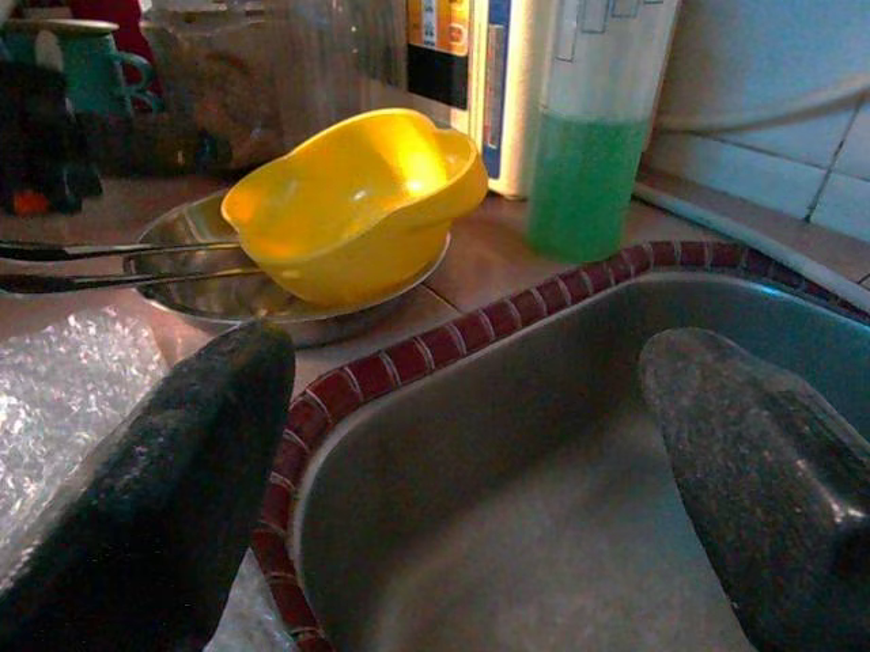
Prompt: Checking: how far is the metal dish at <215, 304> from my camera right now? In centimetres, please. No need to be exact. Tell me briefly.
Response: It's roughly 27 cm from the lens.

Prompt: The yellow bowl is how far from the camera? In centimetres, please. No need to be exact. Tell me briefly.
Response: 30 cm.

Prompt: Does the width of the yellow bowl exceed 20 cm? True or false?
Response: false

